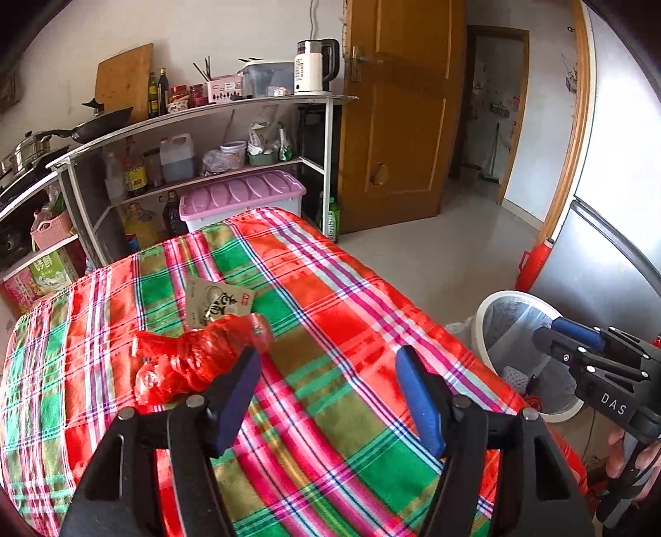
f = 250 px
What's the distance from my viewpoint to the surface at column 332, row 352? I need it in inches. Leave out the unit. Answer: 8.3
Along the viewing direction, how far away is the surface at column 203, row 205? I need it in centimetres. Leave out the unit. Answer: 88.9
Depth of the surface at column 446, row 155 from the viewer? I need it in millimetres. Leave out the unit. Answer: 1291
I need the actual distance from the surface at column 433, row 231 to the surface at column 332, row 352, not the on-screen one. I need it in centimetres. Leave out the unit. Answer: 144.4
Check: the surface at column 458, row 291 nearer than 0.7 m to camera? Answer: no
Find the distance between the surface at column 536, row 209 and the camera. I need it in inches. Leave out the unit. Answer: 66.8
